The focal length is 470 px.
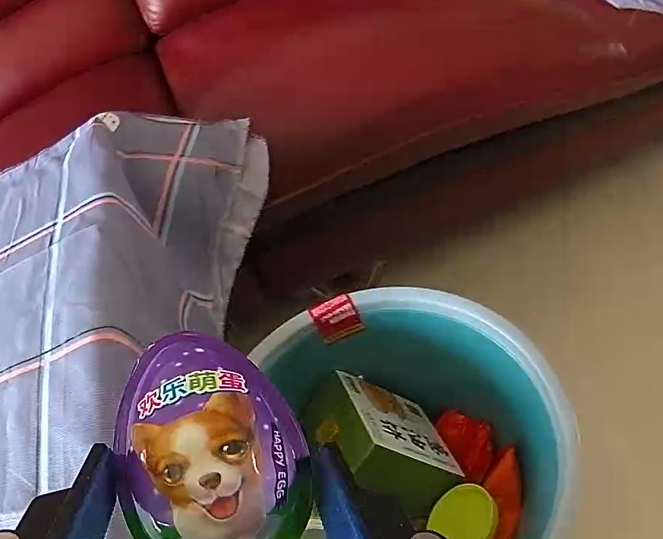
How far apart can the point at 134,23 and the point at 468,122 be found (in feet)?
2.347

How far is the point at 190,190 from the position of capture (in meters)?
0.499

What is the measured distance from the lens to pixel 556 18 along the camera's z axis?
2.042ft

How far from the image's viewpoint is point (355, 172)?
570 millimetres

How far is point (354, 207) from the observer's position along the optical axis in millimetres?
635

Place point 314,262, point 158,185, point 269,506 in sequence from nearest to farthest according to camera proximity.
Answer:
point 269,506 → point 158,185 → point 314,262

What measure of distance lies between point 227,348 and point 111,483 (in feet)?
0.158

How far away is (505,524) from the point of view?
278 millimetres

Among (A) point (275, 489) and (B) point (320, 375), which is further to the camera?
(B) point (320, 375)

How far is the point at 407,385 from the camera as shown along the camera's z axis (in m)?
0.384

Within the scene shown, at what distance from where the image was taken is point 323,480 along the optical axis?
0.103 meters

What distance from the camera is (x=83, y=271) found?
0.313 meters

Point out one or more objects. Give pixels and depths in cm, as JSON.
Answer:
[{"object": "purple egg-shaped package", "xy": [212, 458], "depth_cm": 9.4}, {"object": "teal trash bucket", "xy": [538, 382], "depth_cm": 27.0}]

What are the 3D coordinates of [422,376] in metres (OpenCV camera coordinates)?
(0.077, 0.084, 0.373)

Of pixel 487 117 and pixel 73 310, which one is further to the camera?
pixel 487 117

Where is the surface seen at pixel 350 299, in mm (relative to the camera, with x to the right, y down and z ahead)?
(13, 20, 322)

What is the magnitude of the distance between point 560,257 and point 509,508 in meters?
0.665

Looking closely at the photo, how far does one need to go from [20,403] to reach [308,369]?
8.33 inches
